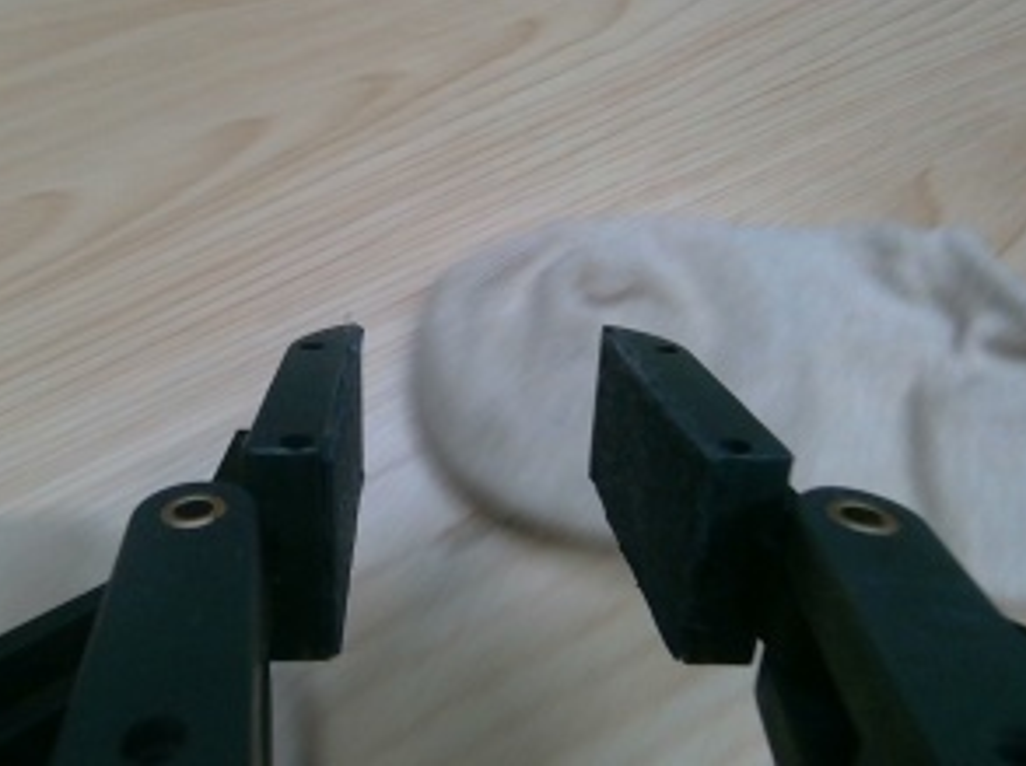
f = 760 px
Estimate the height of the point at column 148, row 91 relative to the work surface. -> 0 millimetres
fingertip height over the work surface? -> 31 millimetres
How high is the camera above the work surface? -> 131 millimetres
